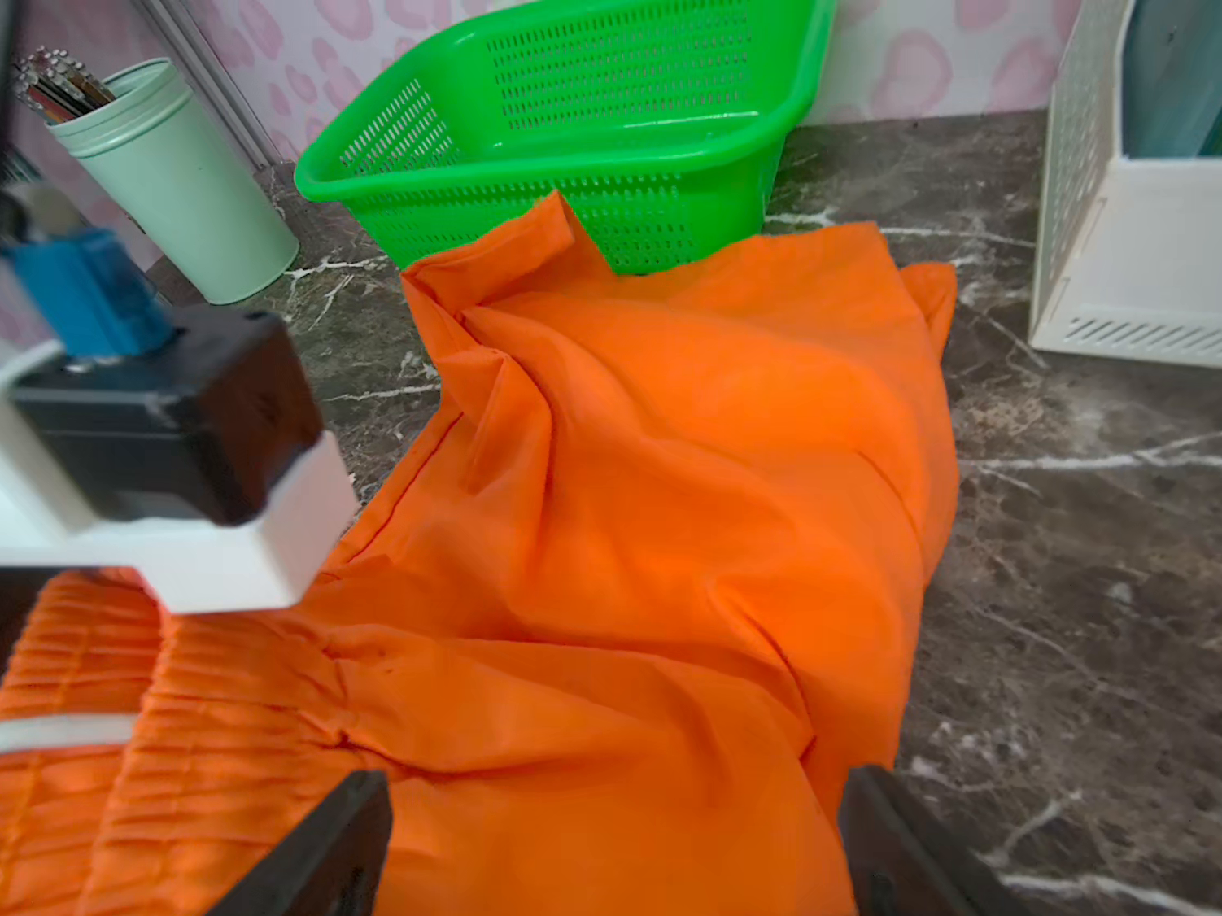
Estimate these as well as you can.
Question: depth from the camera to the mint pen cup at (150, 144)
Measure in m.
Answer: around 0.439 meters

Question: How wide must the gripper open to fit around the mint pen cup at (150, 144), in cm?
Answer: around 9.9 centimeters

